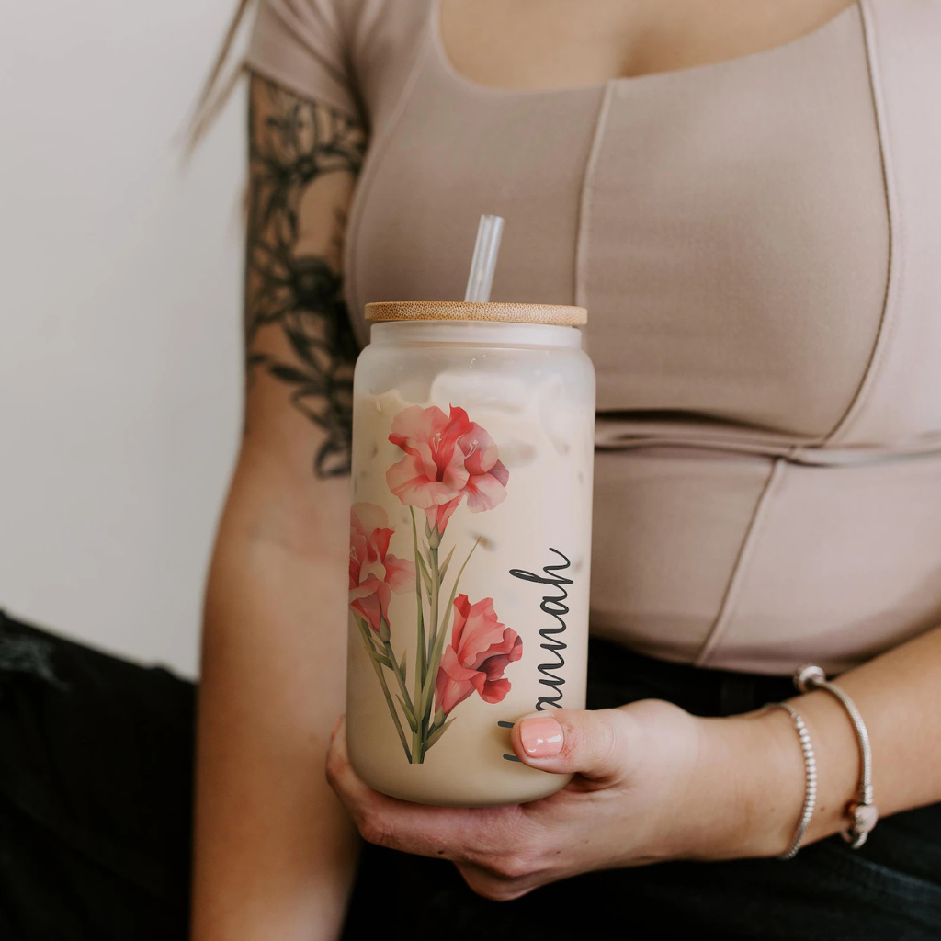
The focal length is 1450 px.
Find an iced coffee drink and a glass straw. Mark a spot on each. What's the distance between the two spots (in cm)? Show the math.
Iced coffee drink: at (468, 543), depth ≈ 40.2 cm
Glass straw: at (484, 259), depth ≈ 42.1 cm
Difference in the image plane ≈ 8.2 cm
Depth difference = 42.1 - 40.2 = 1.9 cm
Total distance = √(difference in the image plane² + depth difference²) = √(8.2² + 1.9²) = 8.4 cm
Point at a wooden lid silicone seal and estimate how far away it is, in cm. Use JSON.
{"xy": [477, 311], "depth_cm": 39.6}
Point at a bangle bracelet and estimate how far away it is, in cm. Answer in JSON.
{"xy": [864, 789], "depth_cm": 48.5}
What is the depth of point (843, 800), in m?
0.49
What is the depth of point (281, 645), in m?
0.58
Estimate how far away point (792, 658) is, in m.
0.52
